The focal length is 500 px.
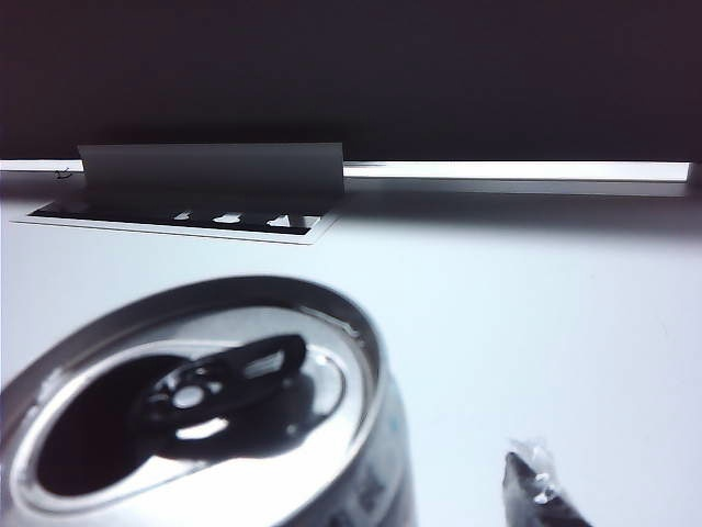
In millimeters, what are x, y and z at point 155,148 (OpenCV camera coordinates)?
(-230, -129, 571)

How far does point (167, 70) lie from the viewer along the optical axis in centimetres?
54.1

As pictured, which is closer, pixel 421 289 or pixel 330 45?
pixel 421 289

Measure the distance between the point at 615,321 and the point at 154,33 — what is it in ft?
1.667

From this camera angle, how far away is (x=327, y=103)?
0.488 metres

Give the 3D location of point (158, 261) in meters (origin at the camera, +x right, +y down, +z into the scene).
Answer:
(-0.172, 0.000, 0.433)

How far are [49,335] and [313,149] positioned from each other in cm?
27.6

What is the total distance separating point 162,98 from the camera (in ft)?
1.848

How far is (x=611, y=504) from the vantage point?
192mm

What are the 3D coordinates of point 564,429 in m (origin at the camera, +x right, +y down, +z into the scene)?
(0.093, 0.075, 0.226)

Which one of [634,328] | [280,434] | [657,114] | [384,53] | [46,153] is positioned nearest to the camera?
[280,434]

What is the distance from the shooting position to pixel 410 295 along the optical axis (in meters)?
0.336

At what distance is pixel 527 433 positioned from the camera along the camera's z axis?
0.227 m

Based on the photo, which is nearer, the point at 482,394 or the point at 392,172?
the point at 482,394

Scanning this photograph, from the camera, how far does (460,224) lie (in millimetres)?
420

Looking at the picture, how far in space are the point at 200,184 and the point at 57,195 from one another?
0.211 metres

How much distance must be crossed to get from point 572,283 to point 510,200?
0.470ft

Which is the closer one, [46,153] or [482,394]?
[482,394]

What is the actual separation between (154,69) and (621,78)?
45.9cm

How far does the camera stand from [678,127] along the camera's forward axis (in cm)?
39.0

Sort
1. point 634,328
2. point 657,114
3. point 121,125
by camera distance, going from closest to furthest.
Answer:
point 634,328 < point 657,114 < point 121,125

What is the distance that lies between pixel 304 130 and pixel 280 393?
0.319m

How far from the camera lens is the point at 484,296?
324 millimetres
